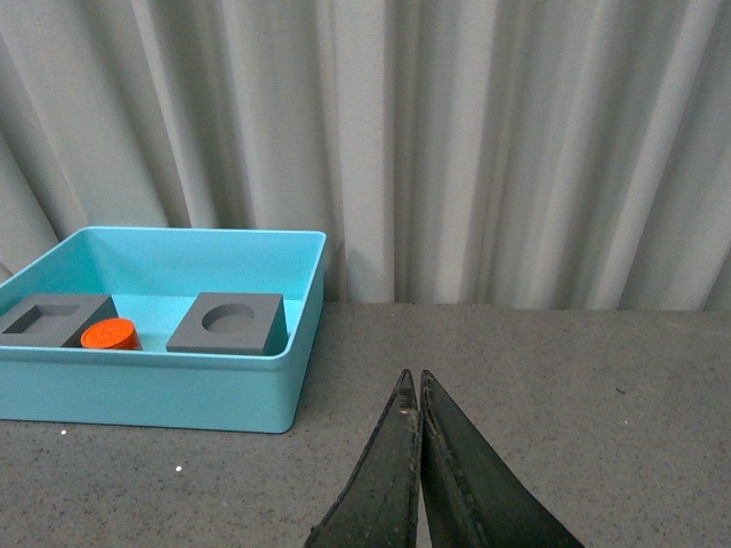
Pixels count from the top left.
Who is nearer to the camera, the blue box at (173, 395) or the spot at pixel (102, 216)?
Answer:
blue box at (173, 395)
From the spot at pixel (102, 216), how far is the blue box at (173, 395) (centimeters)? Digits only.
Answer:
30.1
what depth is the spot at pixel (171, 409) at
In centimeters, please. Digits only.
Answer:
40.6
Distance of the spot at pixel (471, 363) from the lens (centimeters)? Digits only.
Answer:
50.4
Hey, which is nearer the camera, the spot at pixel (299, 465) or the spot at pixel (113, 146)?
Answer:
spot at pixel (299, 465)
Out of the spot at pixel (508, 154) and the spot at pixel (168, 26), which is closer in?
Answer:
spot at pixel (168, 26)
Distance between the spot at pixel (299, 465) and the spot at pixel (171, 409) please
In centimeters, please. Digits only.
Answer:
12.6
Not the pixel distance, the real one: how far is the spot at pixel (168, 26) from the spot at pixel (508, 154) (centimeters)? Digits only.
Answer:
40.2
